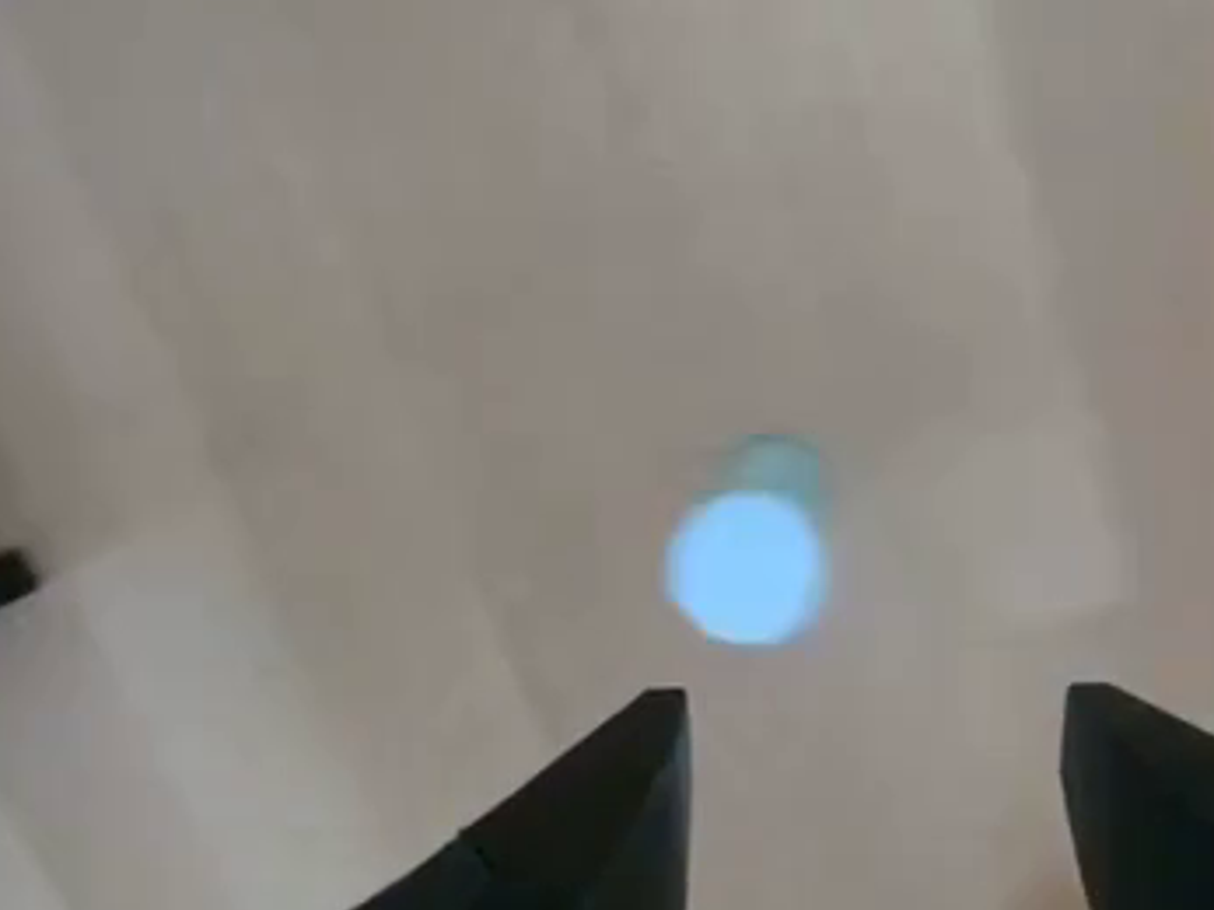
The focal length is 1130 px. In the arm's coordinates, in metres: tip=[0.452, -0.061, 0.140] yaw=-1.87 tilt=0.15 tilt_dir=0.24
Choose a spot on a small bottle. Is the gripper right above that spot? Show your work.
Small bottle: pixel (750, 568)
Where the gripper would land: (863, 488)
Offset right in the picture ~ -0.019 m
Offset up in the picture ~ -0.002 m
Picture right, in the arm's axes = (cos(yaw), sin(yaw)) = (cos(-1.87), sin(-1.87)) = (-0.295, -0.956)
Picture up, in the arm's axes = (-sin(yaw), cos(yaw)) = (0.956, -0.295)
Move = offset right * picture right + offset up * picture up = -0.019 * (-0.295, -0.956) + (-0.002) * (0.956, -0.295) = (0.004, 0.019) m
Goal = tip + move = (0.452, -0.061) + (0.004, 0.019) = (0.456, -0.042) m
Length of the move = sqrt(0.004**2 + 0.019**2) = 0.019 m
Lined up (within 0.02 m)? 0.019 < 0.02, so yes
